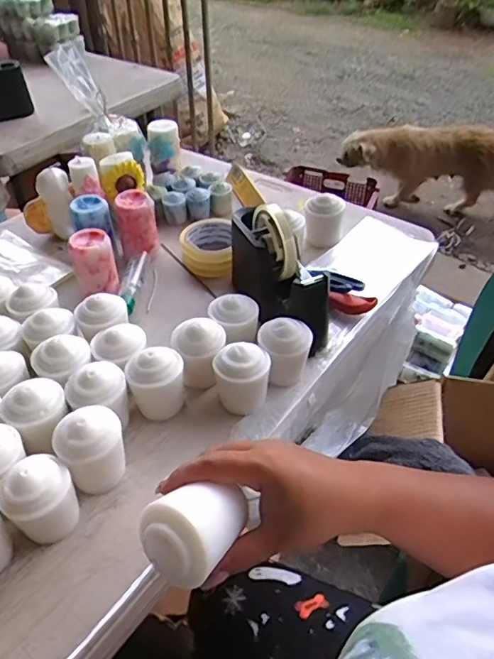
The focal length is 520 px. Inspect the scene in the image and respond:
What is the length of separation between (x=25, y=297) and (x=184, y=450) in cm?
26.6

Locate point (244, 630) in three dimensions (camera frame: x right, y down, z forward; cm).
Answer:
(-0.3, 32.0, 54.9)

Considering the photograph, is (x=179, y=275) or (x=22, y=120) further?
(x=22, y=120)

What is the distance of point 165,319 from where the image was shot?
68.0 cm

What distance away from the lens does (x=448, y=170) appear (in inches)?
87.36

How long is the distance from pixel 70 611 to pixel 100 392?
183 mm

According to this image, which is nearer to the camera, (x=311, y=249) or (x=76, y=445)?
(x=76, y=445)

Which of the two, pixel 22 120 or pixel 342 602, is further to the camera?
pixel 22 120

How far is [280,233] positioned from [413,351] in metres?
0.683

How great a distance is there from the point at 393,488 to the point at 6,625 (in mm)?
313

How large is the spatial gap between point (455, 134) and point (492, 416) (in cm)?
169.0

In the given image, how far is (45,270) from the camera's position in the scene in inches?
29.19

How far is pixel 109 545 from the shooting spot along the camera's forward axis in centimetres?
43.8

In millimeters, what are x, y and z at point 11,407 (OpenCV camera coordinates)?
(-215, 71, 470)

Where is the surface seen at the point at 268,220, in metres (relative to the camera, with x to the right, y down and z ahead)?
(0.025, -0.123, 0.585)

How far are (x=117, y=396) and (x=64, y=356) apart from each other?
0.071 metres

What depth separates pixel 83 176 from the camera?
0.760 m

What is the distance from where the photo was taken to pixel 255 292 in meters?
0.637

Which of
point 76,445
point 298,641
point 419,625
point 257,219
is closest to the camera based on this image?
point 419,625

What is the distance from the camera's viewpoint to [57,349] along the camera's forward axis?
523 mm

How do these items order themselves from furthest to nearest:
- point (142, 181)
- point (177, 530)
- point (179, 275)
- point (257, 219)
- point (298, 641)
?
point (142, 181)
point (179, 275)
point (257, 219)
point (298, 641)
point (177, 530)

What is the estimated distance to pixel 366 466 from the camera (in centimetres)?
38.0

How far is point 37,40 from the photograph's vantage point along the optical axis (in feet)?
4.777
